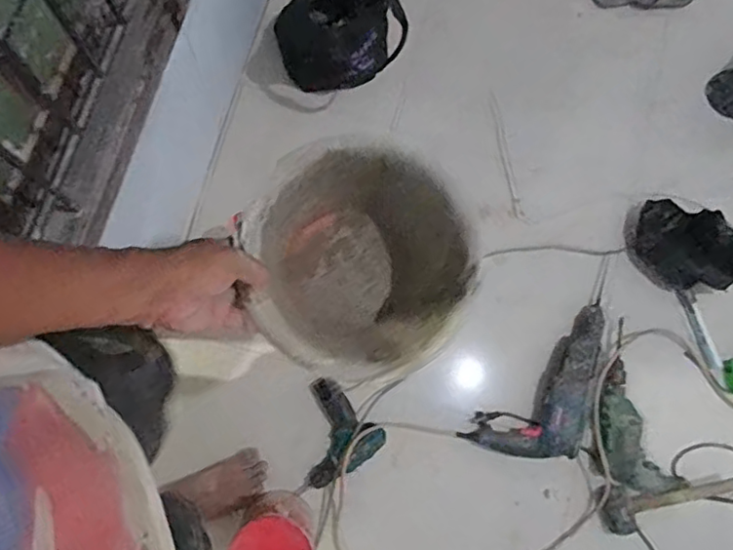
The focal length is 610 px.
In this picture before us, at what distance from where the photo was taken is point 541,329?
138.0 centimetres

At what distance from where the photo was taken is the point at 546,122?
1579mm

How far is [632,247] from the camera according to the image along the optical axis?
143.6cm

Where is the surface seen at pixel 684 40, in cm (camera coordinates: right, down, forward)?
(80.6, -59.5, 155.9)

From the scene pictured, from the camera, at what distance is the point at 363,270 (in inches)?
30.89

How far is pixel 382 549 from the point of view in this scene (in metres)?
1.326

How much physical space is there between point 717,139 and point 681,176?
0.128 metres

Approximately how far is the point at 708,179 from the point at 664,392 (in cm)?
53.9

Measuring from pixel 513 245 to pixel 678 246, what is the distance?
14.51 inches

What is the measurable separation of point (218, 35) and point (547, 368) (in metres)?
1.062

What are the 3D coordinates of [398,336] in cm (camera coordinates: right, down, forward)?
(3.8, 7.5, 74.3)

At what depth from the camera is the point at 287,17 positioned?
1.442 m

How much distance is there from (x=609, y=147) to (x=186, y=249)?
132.8cm

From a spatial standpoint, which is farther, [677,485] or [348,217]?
[677,485]

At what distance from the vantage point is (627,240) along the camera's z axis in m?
1.446

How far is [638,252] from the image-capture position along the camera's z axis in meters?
1.429

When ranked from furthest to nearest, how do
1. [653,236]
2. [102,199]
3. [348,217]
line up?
[653,236] > [102,199] > [348,217]

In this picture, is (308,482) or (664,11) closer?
(308,482)

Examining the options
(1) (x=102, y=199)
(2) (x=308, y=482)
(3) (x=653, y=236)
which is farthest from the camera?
(3) (x=653, y=236)

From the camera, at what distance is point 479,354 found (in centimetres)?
136.7

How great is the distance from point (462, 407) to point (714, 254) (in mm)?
652

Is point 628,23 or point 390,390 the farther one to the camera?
point 628,23

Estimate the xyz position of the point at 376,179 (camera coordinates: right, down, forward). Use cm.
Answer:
(1.3, -12.4, 78.9)
